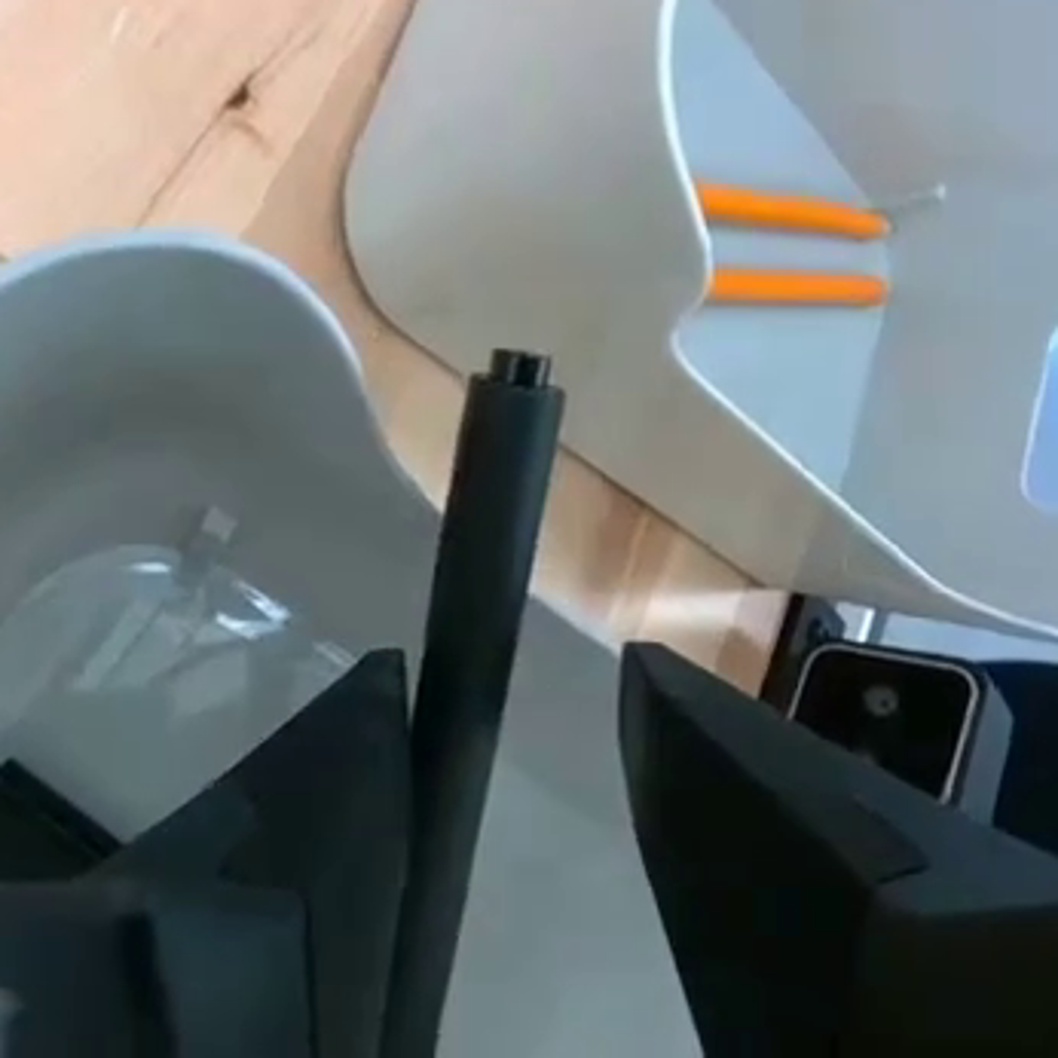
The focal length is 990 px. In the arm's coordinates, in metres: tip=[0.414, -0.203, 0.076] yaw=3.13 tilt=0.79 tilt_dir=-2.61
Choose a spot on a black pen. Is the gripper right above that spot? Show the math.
Black pen: at (472, 646)
Going straight down, the gripper lands at: (178, 641)
Gap right in the image ≈ -0.009 m (as if seen from straight overhead; perspective puts the point's pixel right of the landing spot)
Gap up in the image ≈ 0.006 m
Image right, in the arm's axes = (cos(yaw), sin(yaw)) = (cos(3.13), sin(3.13)) = (-1.000, 0.012)
Image up, in the arm's axes = (-sin(yaw), cos(yaw)) = (-0.012, -1.000)
Move = gap right × image right + gap up × image up = -0.009 × (-1.000, 0.012) + 0.006 × (-0.012, -1.000) = (0.009, -0.006) m
Goal = tip + move = (0.414, -0.203) + (0.009, -0.006) = (0.423, -0.209) m
Distance to move = √(0.009² + (-0.006)²) = 0.011 m
Lined up (within 0.02 m)? 0.011 < 0.02, so yes
